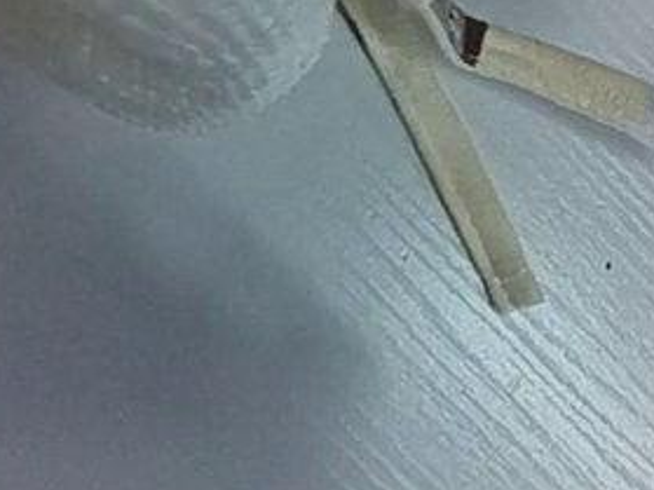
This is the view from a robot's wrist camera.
From the viewpoint of this shot, is the point at [322, 388] under 7.8 centimetres away?
[1] Yes
[2] No
=> 2
What's the distance to the point at [601, 200] from the camera position?
[1] 18 centimetres
[2] 78 centimetres
[3] 164 centimetres
[4] 37 centimetres
=> 1
What distance is the point at [62, 357] from the camera at?
[1] 8 centimetres
[2] 17 centimetres
=> 2
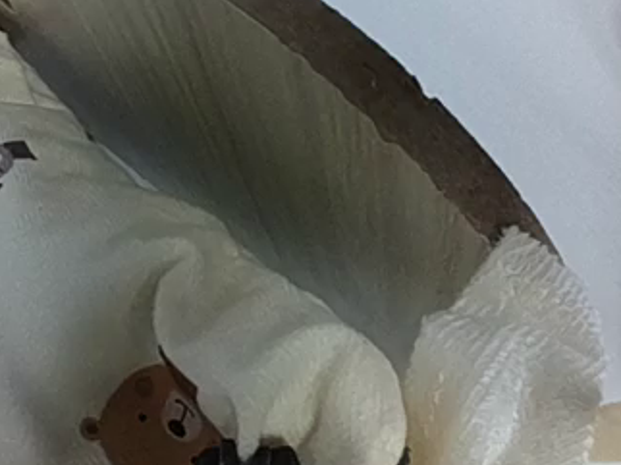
From the viewpoint of this shot, is the point at [147, 62] under 40 centimetres away?
[1] Yes
[2] No
=> 1
What's the distance to the point at [569, 178] from the camera position?
[1] 38 centimetres
[2] 18 centimetres
[3] 77 centimetres
=> 1
What distance is the point at [562, 305] from the camera at?
[1] 11 centimetres
[2] 7 centimetres
[3] 4 centimetres
=> 1
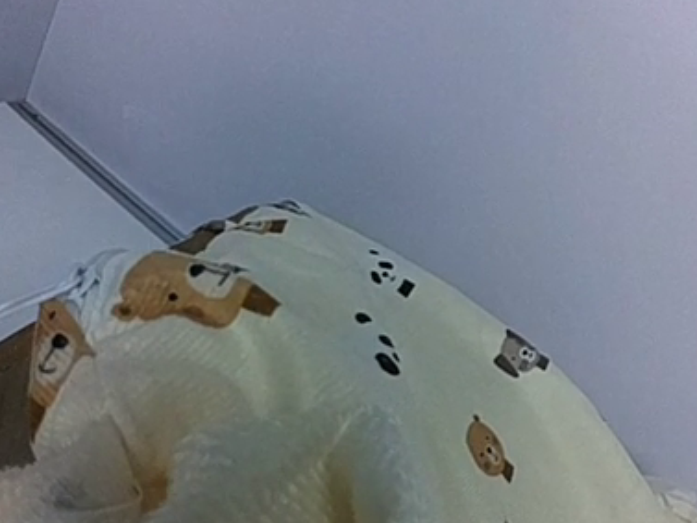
From the viewpoint of this shot, is the point at [686, 505] under 30 centimetres away?
[1] No
[2] Yes
=> 1
What's the distance to the point at [132, 222] from the camera position?
[1] 60 centimetres
[2] 90 centimetres
=> 1
What distance is the point at [146, 283] from the camera at?
[1] 4 centimetres
[2] 6 centimetres
[3] 10 centimetres
[4] 16 centimetres
=> 3
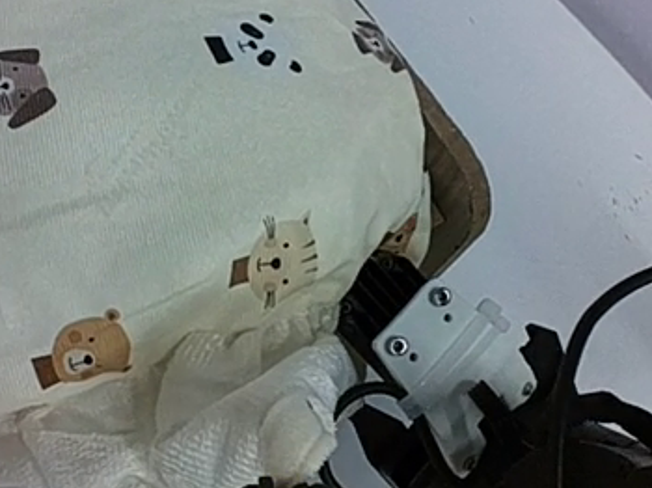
From the viewpoint of this shot, is the point at [615, 252] under 20 centimetres away?
[1] No
[2] Yes
=> 1
What's the distance to the point at [397, 272] from the camera position?
[1] 221 centimetres
[2] 23 centimetres
[3] 104 centimetres
[4] 49 centimetres
=> 2
What distance is the point at [8, 338] from the camera at?
[1] 15 centimetres
[2] 32 centimetres
=> 1
